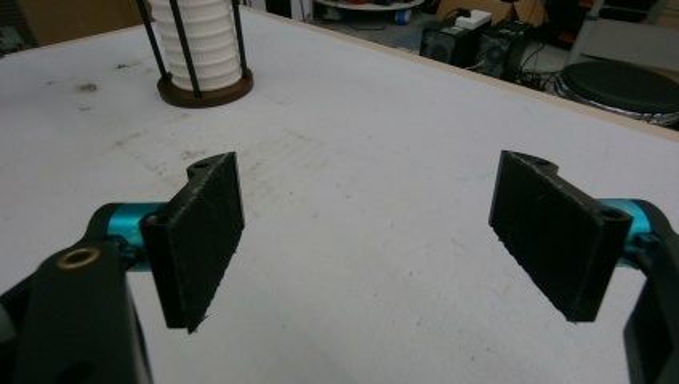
The point at (90, 170) appears at a camera distance of 29 cm.
A straight line from the holder seen at (204, 85) to the point at (196, 237) would be 34 cm long.
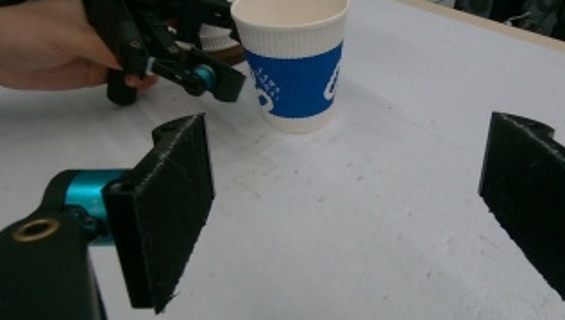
The cup seen at (295, 70) appears at a camera distance of 26 cm.
A straight line from the cup seen at (295, 70) to the point at (433, 297) would be 16 cm long.
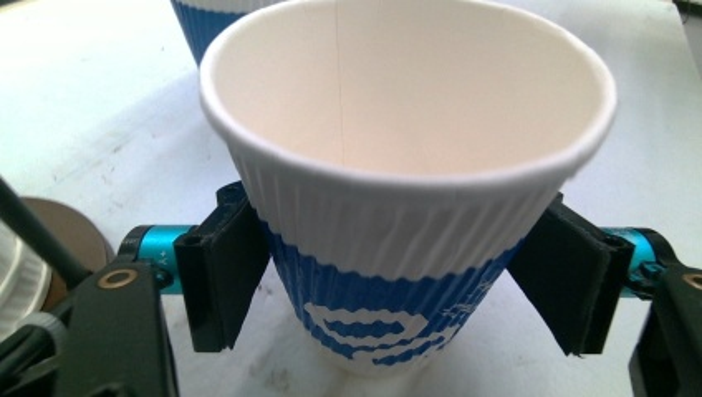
The point at (88, 338) appears at a camera distance of 5 cm.
A straight line from the point at (644, 172) to the point at (141, 22) would be 36 cm long.
